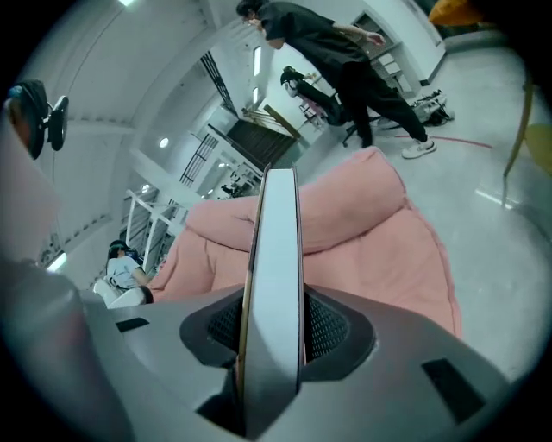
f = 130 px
**Question:** how far is point column 316, row 256 from the seat at column 379, row 242 in real life
Give it in inches. Roughly is fine.
**Answer:** 7

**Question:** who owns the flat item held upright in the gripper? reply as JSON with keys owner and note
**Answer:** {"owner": null, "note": "can't tell from the photo"}

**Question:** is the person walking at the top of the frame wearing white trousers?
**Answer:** No, their trousers are black.

**Question:** For this image, determine the depth of point column 316, row 256. Give it in inches. Roughly is fine.
**Answer:** 15

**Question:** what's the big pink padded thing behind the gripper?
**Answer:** It's a cushioned seat, like a sofa or lounge chair.

